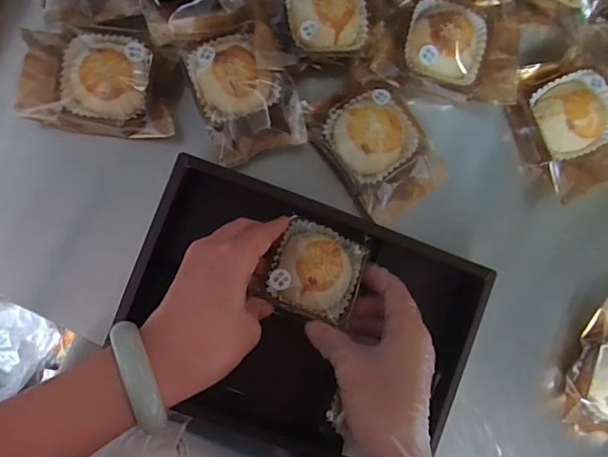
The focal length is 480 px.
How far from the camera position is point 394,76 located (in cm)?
40.4

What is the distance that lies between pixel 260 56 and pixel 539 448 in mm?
411

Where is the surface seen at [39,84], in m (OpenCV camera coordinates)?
(-0.211, -0.115, 0.383)

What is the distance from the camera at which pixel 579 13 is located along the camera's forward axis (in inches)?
16.20

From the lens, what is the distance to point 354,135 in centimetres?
37.5

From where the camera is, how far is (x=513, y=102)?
1.339 ft

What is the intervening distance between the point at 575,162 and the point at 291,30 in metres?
0.263

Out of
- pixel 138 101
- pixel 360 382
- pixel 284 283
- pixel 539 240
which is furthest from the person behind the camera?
pixel 539 240

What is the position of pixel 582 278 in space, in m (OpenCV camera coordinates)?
(0.256, 0.046, 0.441)

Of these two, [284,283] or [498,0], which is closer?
[284,283]

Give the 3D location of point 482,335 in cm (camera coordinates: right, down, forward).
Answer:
(16.2, 9.7, 43.6)

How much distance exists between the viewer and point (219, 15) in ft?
1.297

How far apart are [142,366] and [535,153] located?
1.158 feet

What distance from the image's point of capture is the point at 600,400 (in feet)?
1.314

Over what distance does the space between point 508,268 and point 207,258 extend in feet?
0.947

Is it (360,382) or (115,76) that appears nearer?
(360,382)

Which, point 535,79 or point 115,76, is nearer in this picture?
point 115,76

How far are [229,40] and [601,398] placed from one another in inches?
16.68

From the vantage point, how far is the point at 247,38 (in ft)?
1.242

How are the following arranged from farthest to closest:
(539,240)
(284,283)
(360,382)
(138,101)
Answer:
1. (539,240)
2. (138,101)
3. (284,283)
4. (360,382)

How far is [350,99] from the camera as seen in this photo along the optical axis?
0.393 meters

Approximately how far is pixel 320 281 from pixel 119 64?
8.92 inches

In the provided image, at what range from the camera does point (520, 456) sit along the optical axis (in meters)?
0.424
